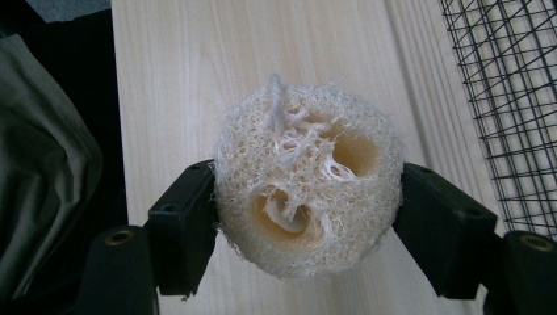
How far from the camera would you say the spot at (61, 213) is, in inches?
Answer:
11 inches
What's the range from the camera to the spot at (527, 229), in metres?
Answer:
0.18 metres
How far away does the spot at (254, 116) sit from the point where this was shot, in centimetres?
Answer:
7 centimetres
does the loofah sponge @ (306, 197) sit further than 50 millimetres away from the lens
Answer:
yes
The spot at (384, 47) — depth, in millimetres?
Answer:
203 millimetres
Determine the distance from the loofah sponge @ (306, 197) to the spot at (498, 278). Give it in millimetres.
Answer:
44 millimetres
